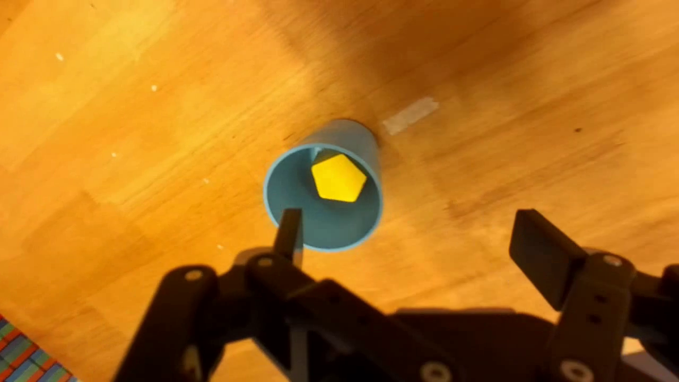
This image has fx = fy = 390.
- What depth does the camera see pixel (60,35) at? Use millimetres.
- About 345 mm.
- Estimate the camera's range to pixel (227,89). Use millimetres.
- About 340 mm.
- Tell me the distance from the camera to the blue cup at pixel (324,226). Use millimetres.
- About 288 mm.
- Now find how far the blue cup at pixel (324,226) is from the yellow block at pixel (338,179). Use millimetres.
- About 37 mm.
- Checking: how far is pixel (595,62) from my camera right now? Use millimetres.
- About 282 mm.
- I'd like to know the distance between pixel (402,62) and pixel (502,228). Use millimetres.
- About 175 mm.
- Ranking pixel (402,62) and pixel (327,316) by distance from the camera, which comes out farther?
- Pixel (402,62).
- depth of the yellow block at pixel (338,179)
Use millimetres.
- About 285 mm.
